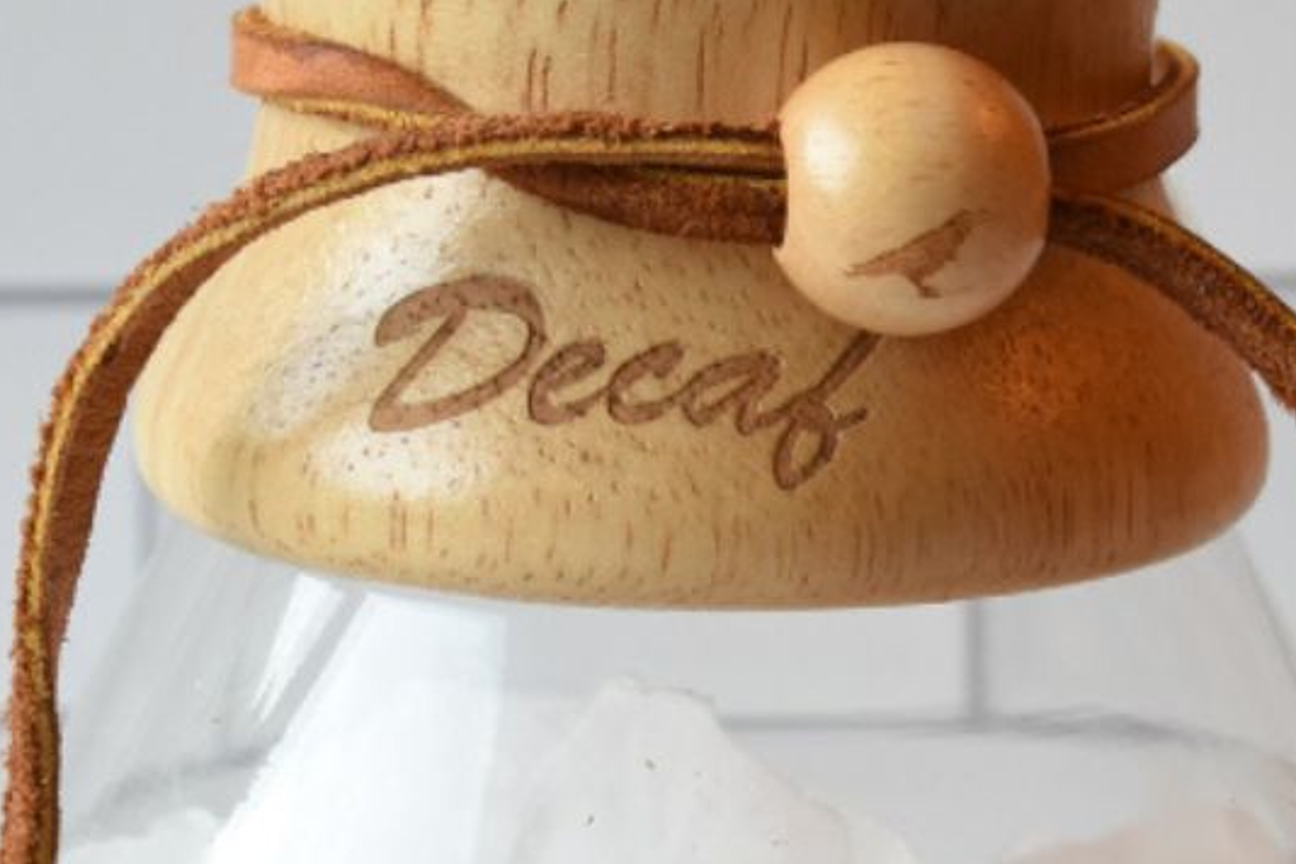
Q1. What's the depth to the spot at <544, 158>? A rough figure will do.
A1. 0.40 meters

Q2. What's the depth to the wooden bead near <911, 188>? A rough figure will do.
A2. 0.40 meters

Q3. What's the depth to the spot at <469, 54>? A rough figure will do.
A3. 0.41 meters

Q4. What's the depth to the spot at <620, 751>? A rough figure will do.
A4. 0.43 meters

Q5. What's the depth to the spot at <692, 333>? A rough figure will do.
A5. 0.41 meters

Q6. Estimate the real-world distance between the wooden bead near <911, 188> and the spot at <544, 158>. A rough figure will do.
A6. 0.03 meters

